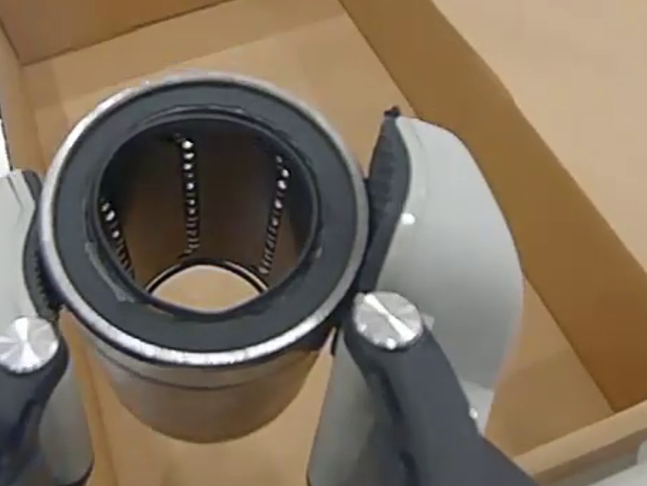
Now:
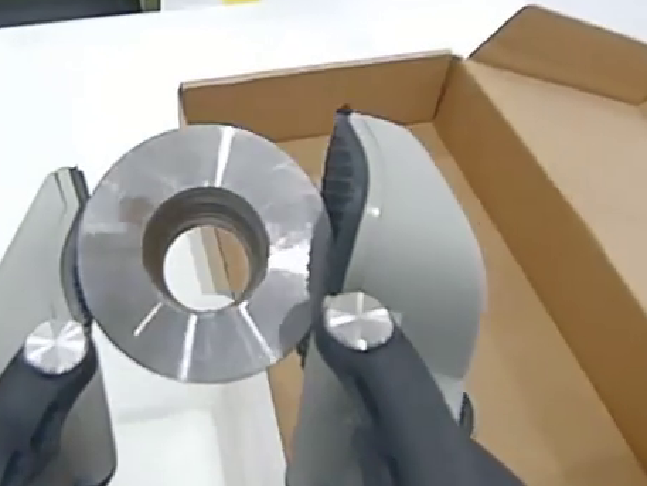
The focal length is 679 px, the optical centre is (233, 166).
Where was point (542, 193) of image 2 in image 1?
[439, 40]
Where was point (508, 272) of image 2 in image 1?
hidden
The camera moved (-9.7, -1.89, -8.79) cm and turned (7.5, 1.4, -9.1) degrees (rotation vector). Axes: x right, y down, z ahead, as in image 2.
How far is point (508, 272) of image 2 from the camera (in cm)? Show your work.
In image 1: hidden, so can't triangulate
Depth by eye ~ 43.8 cm
